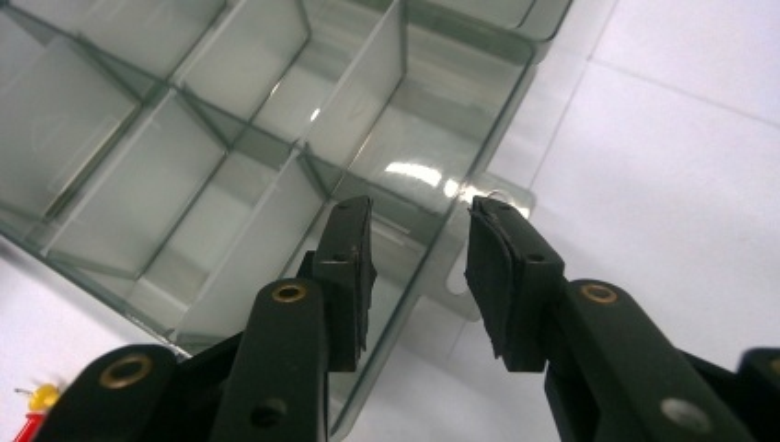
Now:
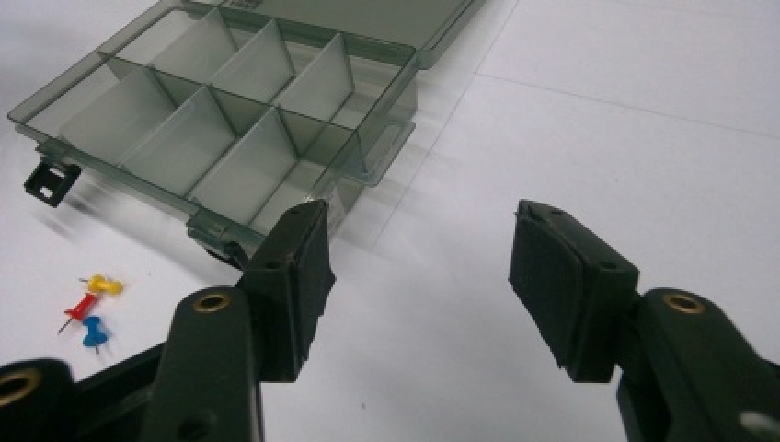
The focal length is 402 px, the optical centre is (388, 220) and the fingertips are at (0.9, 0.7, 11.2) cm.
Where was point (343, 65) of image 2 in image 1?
[397, 42]
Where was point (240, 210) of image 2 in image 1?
[261, 277]
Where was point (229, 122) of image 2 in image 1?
[217, 134]
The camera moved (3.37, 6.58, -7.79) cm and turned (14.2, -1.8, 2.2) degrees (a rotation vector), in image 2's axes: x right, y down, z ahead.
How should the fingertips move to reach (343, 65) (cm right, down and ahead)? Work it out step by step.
Match in image 1: (397, 42)
Lens distortion: small
With the camera's turn undone = (397, 42) rotated by (-14.2, 1.8, -2.2) degrees = (404, 151)
Parallax in y = 151 - 65 = 86 px
Pixels from centre = 151 - 220 = -69 px
Depth = (focal length * move down - pixels from centre * move ahead) / parallax = (402 * 6.58 - (-69) * (-7.79)) / 86 = (2645.16 - 537.51) / 86 = 2107.65 / 86 = 24.5 cm
Right of the camera = (x - centre x) * depth / focal length = (343 - 388) * 24.5 / 402 = -2.7 cm
Down from the camera = (y - centre y) * depth / focal length = (65 - 220) * 24.5 / 402 = -9.4 cm
From the fingertips = (right, down, depth) - fingertips = (-2.7, -9.4, 24.5) - (0.9, 0.7, 11.2) = (-3.6, -10.1, 13.3) cm
Between the fingers? no
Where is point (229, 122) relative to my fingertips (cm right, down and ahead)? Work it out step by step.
Match in image 1: (217, 134)
Lens distortion: small
With the camera's turn undone = (217, 134) rotated by (-14.2, 1.8, -2.2) degrees = (234, 241)
Parallax in y = 241 - 122 = 119 px
Pixels from centre = 241 - 220 = 21 px
Depth = (focal length * move down - pixels from centre * move ahead) / parallax = (402 * 6.58 - 21 * (-7.79)) / 119 = (2645.16 - (-163.59)) / 119 = 2808.75 / 119 = 23.6 cm
Right of the camera: about -9.5 cm
Down from the camera: about -5.8 cm
From the fingertips = (right, down, depth) - fingertips = (-9.5, -5.8, 23.6) - (0.9, 0.7, 11.2) = (-10.4, -6.5, 12.4) cm
Between the fingers? no
